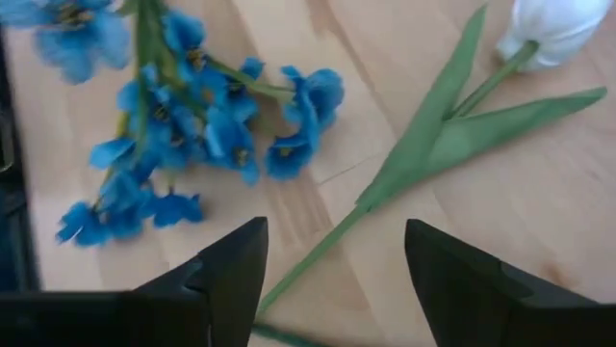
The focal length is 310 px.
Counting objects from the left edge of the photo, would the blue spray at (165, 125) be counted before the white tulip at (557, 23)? Yes.
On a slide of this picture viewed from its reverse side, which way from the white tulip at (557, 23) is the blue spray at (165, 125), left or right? Right.
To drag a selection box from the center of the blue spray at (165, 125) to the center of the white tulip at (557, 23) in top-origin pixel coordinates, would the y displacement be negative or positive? Negative.
